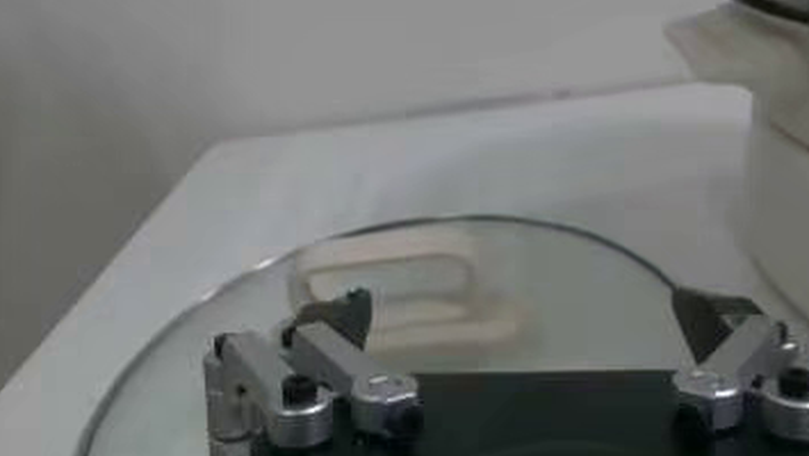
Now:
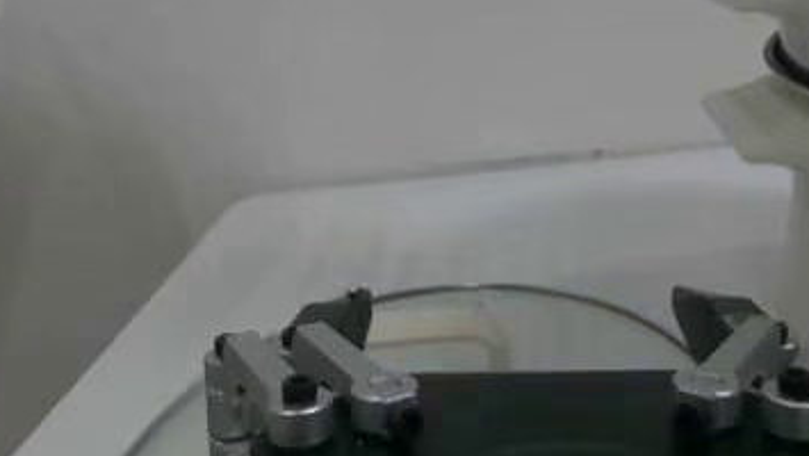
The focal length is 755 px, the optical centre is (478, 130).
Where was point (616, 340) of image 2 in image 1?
[592, 266]
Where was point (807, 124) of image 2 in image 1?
[764, 45]
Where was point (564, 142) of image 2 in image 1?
[534, 82]
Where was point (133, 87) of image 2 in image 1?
[101, 34]
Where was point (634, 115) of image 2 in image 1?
[602, 53]
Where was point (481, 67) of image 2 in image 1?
[452, 8]
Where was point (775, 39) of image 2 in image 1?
out of view
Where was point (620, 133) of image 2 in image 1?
[589, 72]
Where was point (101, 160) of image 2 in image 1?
[72, 108]
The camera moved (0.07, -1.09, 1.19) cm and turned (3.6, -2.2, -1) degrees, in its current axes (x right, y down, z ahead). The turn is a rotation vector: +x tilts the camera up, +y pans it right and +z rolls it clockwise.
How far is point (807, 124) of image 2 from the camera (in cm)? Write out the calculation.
Match in image 1: (764, 45)
Lens distortion: small
Corrected for the turn = (764, 45) rotated by (-3.6, 2.2, 1) degrees = (797, 97)
Disparity in y = 97 - 124 = -27 px
Pixels from centre = 97 - 130 = -33 px
Depth = (focal length × move down - pixels from centre × move ahead) / disparity = (755 × (-1.09) - (-33) × 1.19) / (-27) = (-822.95 - (-39.27)) / (-27) = -783.68 / (-27) = 29.0 cm
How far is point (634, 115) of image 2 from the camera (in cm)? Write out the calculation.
Match in image 1: (602, 53)
Lens distortion: small
Corrected for the turn = (602, 53) rotated by (-3.6, 2.2, 1) degrees = (632, 103)
Disparity in y = 103 - 115 = -12 px
Pixels from centre = 103 - 130 = -27 px
Depth = (focal length × move down - pixels from centre × move ahead) / disparity = (755 × (-1.09) - (-27) × 1.19) / (-12) = (-822.95 - (-32.13)) / (-12) = -790.82 / (-12) = 65.9 cm
